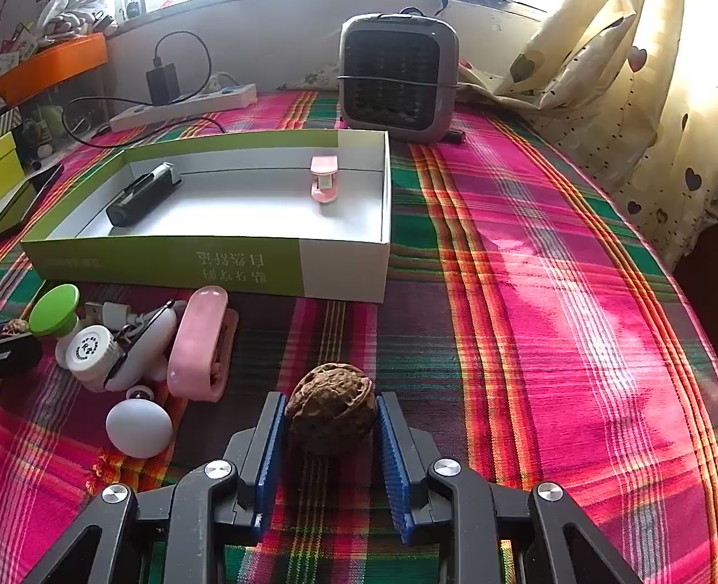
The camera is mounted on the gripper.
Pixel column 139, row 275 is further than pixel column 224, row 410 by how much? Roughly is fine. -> About 39 mm further away.
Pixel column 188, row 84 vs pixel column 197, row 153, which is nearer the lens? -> I'd say pixel column 197, row 153.
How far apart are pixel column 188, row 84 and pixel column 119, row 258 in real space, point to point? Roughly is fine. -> About 594 mm apart.
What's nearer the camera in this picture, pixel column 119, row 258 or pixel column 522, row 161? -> Closer: pixel column 119, row 258
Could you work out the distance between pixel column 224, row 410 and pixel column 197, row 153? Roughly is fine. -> Estimated: 228 mm.
